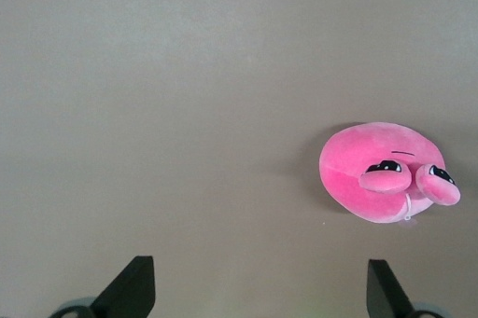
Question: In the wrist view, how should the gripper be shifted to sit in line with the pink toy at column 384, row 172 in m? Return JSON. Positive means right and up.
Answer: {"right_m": 0.14, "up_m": 0.00}

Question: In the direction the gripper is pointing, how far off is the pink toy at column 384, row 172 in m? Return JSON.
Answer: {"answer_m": 0.29}

